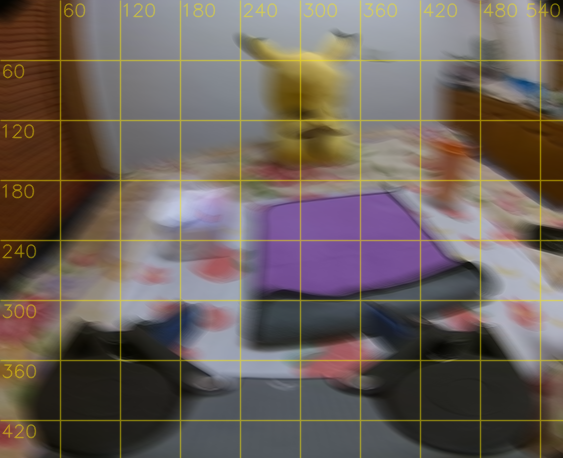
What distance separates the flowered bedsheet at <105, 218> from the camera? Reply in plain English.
Around 53.9 centimetres.
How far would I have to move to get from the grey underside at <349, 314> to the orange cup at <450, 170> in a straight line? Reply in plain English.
36.1 centimetres or so.
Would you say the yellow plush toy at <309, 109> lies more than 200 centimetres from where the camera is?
nope
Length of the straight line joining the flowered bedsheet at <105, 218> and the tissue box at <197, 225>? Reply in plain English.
36.0 centimetres or so.
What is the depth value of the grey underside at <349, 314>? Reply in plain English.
Roughly 25.8 centimetres.
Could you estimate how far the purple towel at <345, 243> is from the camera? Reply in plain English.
It's 38.4 centimetres away.
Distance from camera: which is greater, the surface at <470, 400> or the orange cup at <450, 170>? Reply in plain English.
The orange cup at <450, 170>, it's more distant.
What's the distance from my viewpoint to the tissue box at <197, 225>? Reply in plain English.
Somewhere near 36.8 centimetres.
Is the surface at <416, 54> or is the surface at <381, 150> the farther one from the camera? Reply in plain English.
The surface at <416, 54> is the farther one.
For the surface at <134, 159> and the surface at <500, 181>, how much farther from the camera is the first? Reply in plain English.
The surface at <134, 159> is farther by 99.0 centimetres.
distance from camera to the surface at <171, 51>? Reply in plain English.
The camera is 120.3 centimetres from the surface at <171, 51>.
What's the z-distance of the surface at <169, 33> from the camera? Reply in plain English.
About 112.2 centimetres from the camera.
